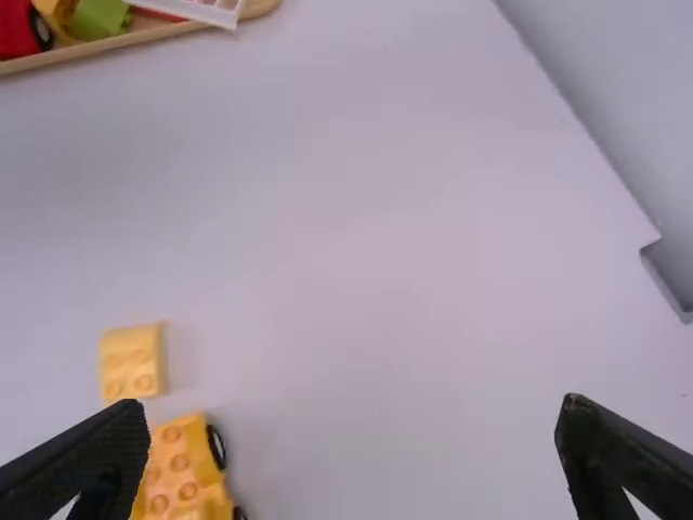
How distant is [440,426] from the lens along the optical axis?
0.276 metres

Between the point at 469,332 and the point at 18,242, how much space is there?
31.4 cm

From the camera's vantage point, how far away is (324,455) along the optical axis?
263 millimetres

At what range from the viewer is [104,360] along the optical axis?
0.248m

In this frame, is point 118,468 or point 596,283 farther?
point 596,283

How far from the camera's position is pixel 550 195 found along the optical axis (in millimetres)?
344

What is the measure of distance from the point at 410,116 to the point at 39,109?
288 millimetres

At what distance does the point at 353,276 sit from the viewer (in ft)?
0.991

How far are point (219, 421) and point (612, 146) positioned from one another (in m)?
0.398

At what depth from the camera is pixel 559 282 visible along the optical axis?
12.59 inches

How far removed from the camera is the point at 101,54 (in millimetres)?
339

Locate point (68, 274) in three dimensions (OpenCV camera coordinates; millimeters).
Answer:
(-186, 6, 281)

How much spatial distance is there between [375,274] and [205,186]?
5.52 inches

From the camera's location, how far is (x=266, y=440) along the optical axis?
262 millimetres

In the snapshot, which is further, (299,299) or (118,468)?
(299,299)

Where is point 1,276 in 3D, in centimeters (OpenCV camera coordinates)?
(-22.7, 0.8, 27.5)

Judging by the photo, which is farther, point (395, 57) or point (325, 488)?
point (395, 57)

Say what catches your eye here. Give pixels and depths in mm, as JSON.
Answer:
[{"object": "loose yellow block", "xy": [131, 361], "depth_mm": 249}]
